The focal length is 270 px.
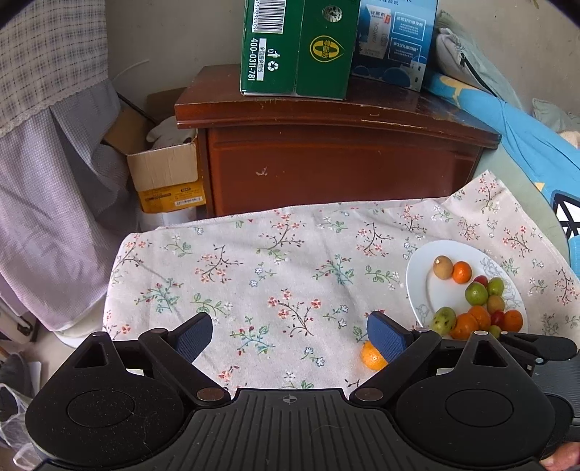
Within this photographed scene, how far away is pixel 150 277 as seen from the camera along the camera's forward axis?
11.27 inches

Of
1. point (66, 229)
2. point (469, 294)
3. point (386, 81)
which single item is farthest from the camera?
point (386, 81)

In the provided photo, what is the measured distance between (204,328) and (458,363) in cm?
11.6

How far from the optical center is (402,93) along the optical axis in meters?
0.388

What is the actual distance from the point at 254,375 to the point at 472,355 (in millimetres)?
200

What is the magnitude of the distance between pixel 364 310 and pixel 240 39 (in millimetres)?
646

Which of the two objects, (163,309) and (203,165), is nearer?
(163,309)

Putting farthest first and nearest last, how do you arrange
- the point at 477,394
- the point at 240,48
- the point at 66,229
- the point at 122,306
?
the point at 240,48, the point at 66,229, the point at 122,306, the point at 477,394

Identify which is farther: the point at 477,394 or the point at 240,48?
the point at 240,48

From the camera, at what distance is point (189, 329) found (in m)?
0.115

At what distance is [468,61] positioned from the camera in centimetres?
32.4

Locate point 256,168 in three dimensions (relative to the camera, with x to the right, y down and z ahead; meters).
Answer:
(-0.043, -0.101, 0.322)

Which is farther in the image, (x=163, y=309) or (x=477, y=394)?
(x=163, y=309)

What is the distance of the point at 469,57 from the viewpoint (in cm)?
32.0

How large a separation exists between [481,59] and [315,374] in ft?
1.968

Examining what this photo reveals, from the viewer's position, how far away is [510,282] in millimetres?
306

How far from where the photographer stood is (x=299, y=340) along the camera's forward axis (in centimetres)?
25.6

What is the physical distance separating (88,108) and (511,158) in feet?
2.317

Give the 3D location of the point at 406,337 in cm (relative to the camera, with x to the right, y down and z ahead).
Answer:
(4.7, 3.5, 9.9)

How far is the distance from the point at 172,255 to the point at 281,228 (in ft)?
0.474

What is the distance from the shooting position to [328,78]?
24.4cm

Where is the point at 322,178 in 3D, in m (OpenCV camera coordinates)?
(0.043, -0.097, 0.357)

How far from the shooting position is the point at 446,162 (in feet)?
1.221
